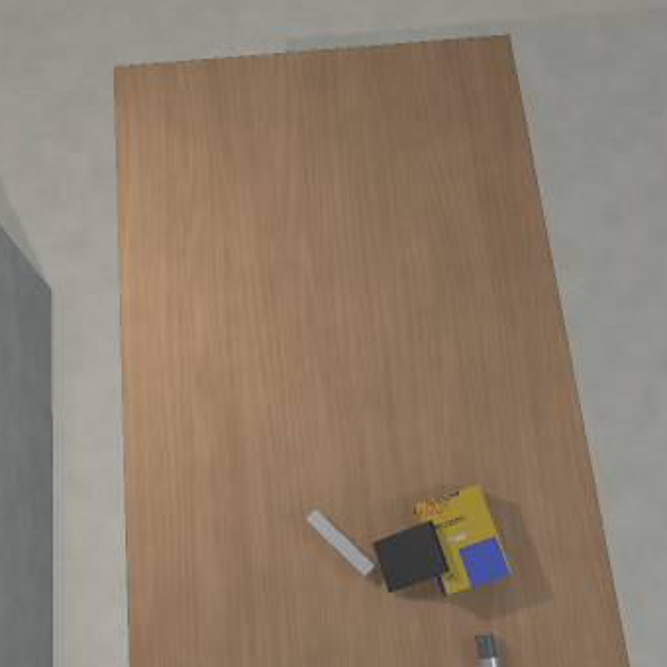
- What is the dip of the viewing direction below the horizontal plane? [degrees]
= 71
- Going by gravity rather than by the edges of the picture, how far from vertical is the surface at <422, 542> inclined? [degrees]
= 56
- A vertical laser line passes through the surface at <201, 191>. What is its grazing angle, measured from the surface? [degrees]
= 90
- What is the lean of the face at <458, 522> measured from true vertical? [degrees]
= 90
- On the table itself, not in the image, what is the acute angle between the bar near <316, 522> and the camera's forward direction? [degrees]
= 47
